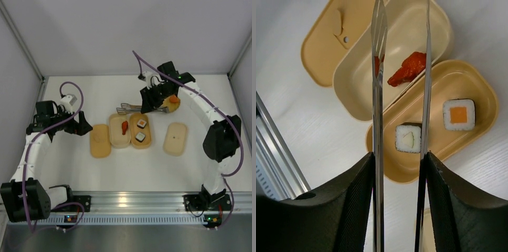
> whats the distance to the adjoining tan oval tray near (x=481, y=92) from the gripper fingers
[1] 17 centimetres [2] 12 centimetres
[1] 17 centimetres
